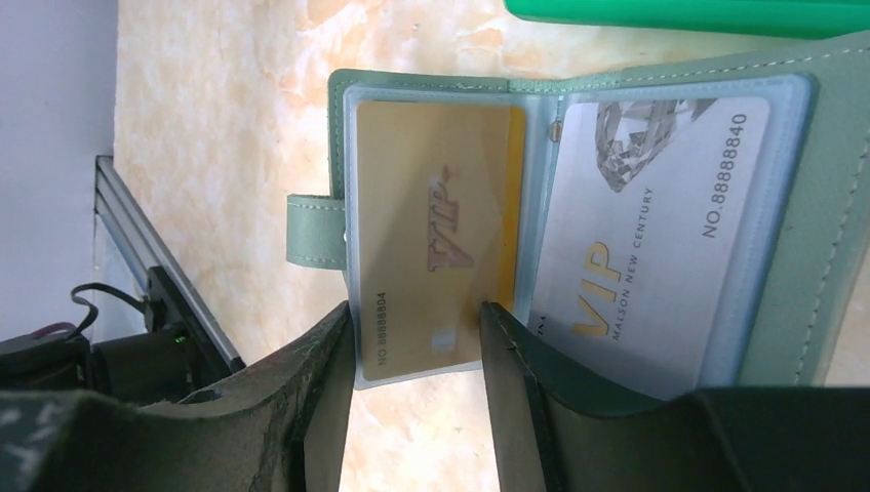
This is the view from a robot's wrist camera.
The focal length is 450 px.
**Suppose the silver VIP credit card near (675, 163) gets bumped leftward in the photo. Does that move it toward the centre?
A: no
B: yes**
B

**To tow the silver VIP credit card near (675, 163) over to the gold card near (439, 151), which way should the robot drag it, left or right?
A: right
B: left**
B

